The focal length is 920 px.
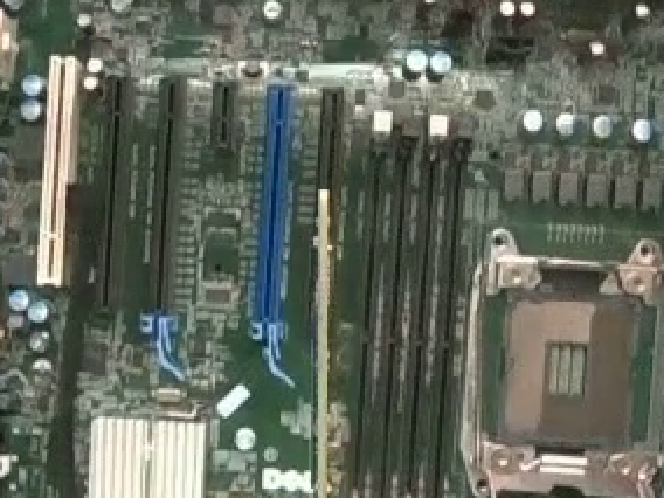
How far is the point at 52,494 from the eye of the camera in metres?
0.351

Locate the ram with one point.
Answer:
(323, 372)

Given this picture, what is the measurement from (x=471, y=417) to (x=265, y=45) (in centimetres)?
16.4

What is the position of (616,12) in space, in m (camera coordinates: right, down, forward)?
(0.108, -0.090, 0.364)

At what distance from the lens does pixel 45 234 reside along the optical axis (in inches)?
13.43

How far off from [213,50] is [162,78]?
0.024 m

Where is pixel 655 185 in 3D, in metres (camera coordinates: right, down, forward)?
(0.122, -0.023, 0.357)

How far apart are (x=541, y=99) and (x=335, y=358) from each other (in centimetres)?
12.7

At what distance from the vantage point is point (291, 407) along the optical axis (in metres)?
0.355

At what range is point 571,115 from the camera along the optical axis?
354 mm

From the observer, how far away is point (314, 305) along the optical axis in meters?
0.349

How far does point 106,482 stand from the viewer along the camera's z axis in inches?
13.53

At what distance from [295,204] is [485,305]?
8.3 cm

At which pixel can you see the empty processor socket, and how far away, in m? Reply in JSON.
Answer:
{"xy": [562, 372], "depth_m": 0.357}

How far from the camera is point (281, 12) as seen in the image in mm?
362

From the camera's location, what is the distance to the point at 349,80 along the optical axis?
36.2 centimetres
